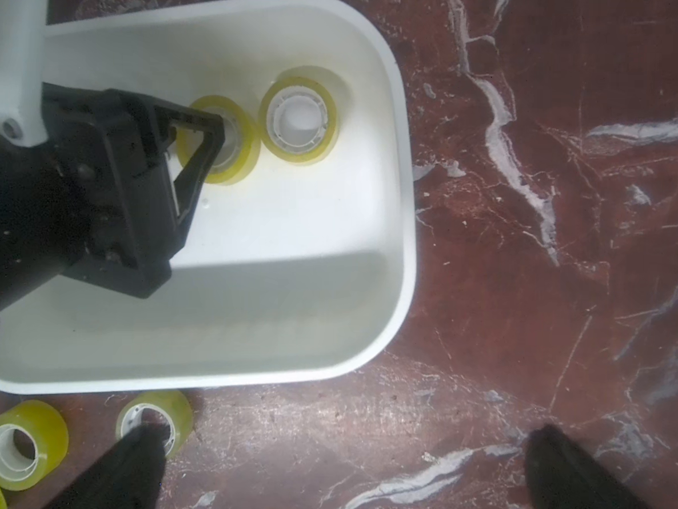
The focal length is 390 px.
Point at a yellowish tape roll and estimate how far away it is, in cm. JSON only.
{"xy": [17, 470], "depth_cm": 25.5}
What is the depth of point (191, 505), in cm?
26.1
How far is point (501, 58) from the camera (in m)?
0.23
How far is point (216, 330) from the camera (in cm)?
23.8
